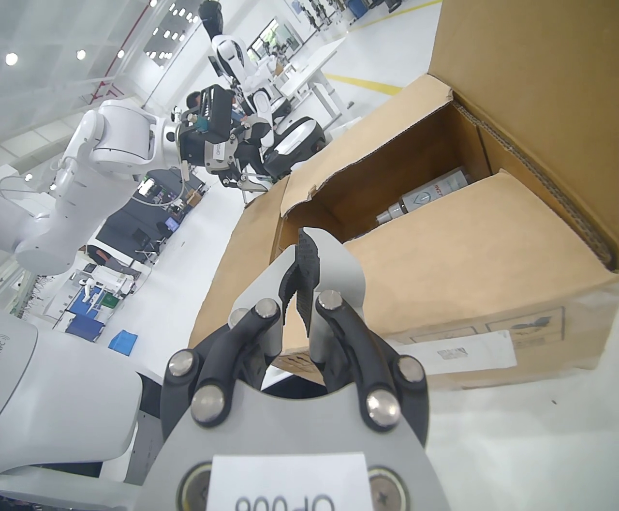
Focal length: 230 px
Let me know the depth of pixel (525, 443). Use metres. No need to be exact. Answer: 0.16 metres
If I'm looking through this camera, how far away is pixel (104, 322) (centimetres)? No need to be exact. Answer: 406 centimetres
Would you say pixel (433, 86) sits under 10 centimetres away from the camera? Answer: no
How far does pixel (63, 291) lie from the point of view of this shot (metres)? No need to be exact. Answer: 3.98 metres
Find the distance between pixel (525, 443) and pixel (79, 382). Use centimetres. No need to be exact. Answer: 54 centimetres
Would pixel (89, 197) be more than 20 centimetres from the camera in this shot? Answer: yes
